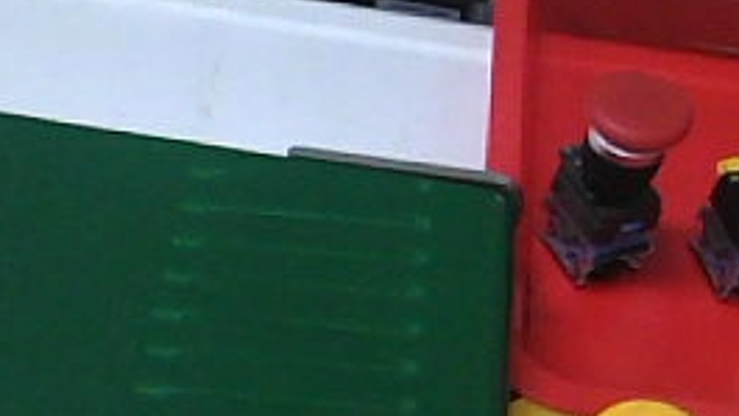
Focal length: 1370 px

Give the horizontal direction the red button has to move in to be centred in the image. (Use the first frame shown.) left
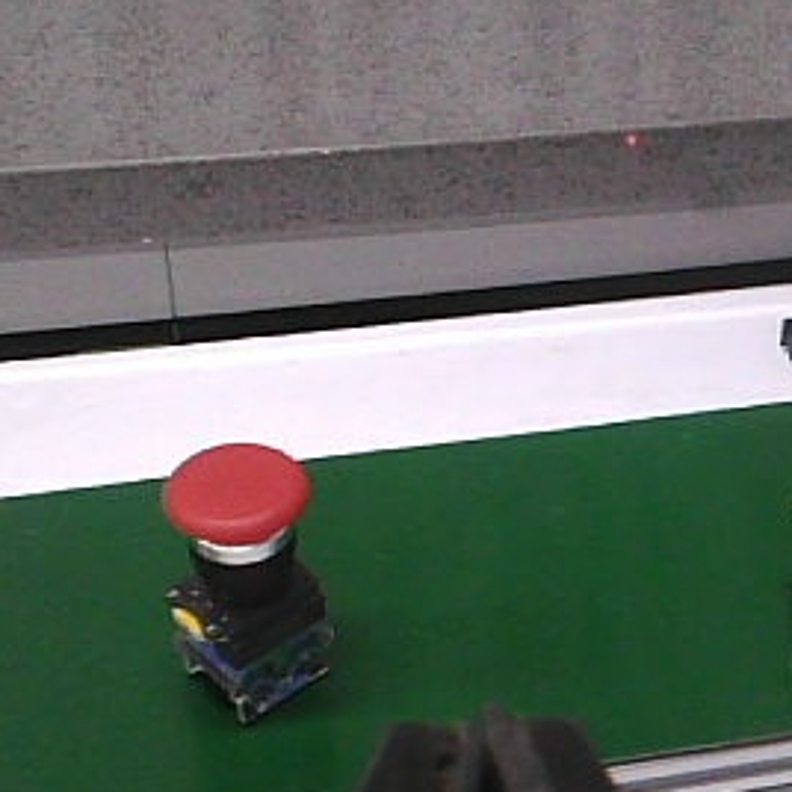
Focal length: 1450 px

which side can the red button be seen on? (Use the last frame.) left
